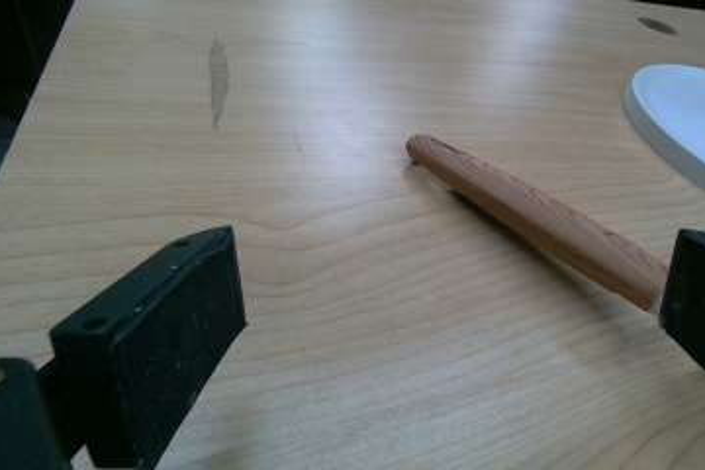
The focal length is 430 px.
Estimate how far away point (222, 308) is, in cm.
8.1
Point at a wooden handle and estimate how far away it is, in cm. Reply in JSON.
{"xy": [549, 224], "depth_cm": 15.8}
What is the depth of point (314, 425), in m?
0.111
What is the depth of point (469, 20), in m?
0.359
